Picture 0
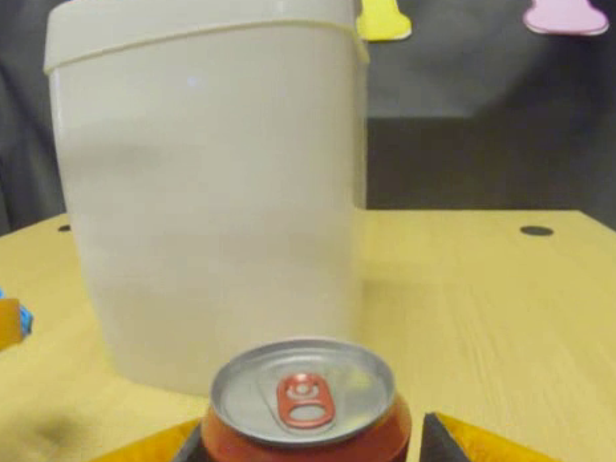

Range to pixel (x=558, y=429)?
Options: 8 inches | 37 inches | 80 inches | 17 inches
8 inches
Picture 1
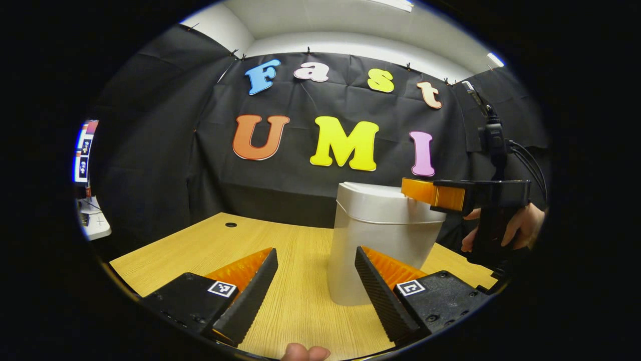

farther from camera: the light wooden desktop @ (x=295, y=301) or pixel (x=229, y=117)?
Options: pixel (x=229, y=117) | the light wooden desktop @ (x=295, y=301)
pixel (x=229, y=117)
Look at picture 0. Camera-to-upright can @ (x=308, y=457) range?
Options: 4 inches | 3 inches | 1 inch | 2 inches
4 inches
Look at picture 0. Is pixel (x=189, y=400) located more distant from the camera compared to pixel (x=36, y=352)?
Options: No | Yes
No
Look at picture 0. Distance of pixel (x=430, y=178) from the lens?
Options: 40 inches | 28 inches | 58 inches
28 inches
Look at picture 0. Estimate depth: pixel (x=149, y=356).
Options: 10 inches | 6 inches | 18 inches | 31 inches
10 inches
